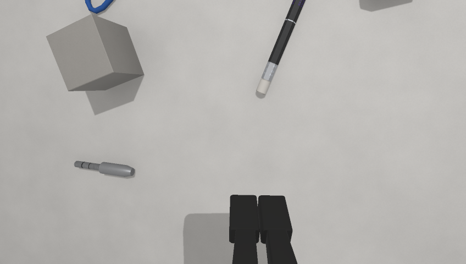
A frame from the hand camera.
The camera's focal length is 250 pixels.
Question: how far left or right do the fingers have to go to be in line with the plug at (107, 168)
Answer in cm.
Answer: 12.9 left

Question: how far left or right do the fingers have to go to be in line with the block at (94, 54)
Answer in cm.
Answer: 11.2 left

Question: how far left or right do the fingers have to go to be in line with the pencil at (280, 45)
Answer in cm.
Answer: 2.5 right

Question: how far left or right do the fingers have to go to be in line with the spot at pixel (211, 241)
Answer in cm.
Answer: 3.2 left

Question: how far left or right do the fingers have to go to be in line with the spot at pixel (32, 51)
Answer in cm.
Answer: 20.5 left

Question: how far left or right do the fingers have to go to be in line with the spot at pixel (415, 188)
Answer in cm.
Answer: 13.4 right

